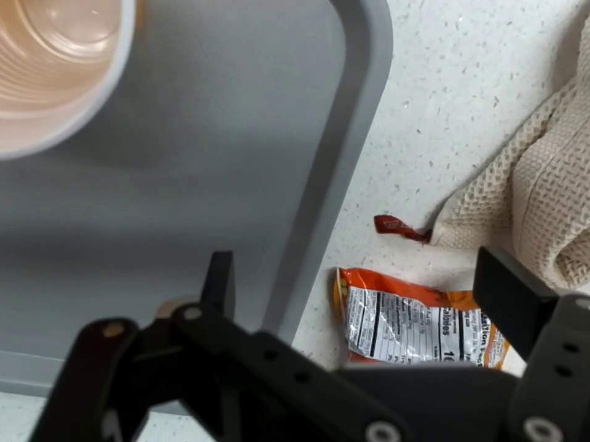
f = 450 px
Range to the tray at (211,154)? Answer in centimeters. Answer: 25.1 cm from the camera.
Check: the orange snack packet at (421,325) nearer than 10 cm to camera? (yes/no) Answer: no
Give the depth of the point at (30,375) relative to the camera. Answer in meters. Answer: 0.293 m, roughly.
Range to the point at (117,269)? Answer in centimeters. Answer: That's 27.3 cm.
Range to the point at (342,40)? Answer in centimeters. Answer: Close to 23.7 cm.
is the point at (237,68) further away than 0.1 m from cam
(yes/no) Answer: yes
